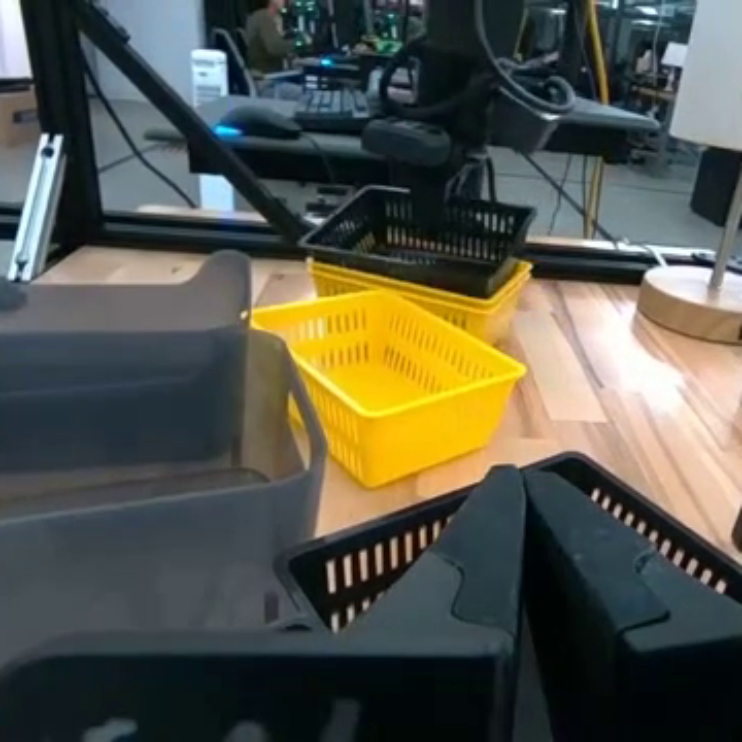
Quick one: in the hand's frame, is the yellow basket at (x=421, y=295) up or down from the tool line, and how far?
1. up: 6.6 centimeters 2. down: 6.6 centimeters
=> 2. down: 6.6 centimeters
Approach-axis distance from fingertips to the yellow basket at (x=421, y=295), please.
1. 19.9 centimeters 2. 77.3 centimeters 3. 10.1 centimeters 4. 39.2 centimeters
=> 4. 39.2 centimeters
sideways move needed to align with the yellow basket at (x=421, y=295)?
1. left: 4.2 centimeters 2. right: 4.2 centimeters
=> 1. left: 4.2 centimeters
